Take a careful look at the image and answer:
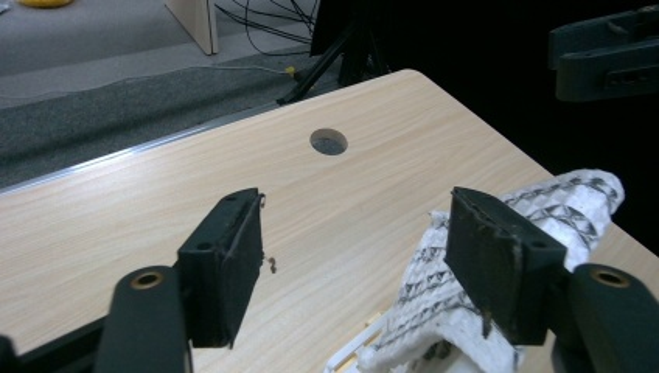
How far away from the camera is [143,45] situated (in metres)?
1.54

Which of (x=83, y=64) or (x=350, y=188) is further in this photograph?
(x=83, y=64)

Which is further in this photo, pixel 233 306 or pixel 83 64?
pixel 83 64

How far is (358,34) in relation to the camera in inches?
53.54

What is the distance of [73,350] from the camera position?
0.06 m

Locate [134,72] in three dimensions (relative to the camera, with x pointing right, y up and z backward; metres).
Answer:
(-0.822, 0.482, -1.410)

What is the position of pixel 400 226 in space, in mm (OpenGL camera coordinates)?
(78, -44, -374)

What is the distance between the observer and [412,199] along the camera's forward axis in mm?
402

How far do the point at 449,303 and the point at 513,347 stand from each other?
2.9 centimetres

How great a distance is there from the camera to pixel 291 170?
0.40 meters

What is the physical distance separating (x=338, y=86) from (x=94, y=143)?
3.353 ft

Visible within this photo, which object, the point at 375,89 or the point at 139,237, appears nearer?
the point at 139,237

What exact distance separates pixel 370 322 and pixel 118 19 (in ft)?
6.39

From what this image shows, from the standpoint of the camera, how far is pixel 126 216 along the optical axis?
0.32m

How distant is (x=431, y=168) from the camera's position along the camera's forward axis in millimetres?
440

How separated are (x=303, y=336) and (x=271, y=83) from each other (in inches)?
55.19

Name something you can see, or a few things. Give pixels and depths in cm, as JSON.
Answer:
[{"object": "cloth", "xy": [578, 199], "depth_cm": 15.6}]

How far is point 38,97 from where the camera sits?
4.020 feet
